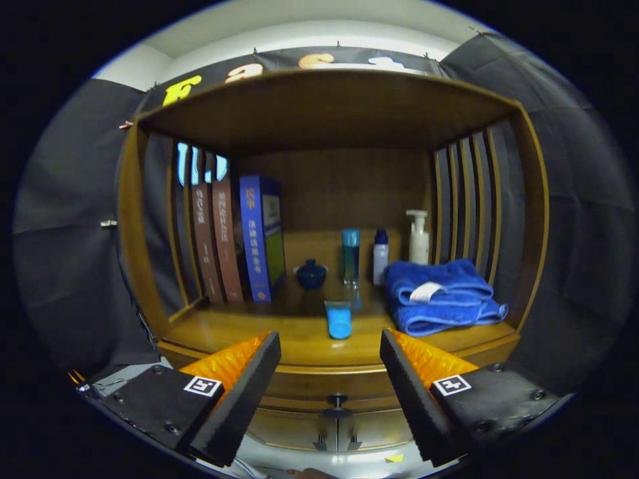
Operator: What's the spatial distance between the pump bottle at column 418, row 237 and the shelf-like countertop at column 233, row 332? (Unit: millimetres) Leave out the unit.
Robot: 416
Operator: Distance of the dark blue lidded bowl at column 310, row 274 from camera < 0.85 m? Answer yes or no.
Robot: yes
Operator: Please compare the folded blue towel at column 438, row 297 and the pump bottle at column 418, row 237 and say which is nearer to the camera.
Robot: folded blue towel
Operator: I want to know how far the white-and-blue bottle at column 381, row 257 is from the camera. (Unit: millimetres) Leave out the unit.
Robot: 472
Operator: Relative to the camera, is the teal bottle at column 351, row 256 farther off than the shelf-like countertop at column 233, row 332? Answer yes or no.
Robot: yes
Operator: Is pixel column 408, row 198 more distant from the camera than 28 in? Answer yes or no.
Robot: no
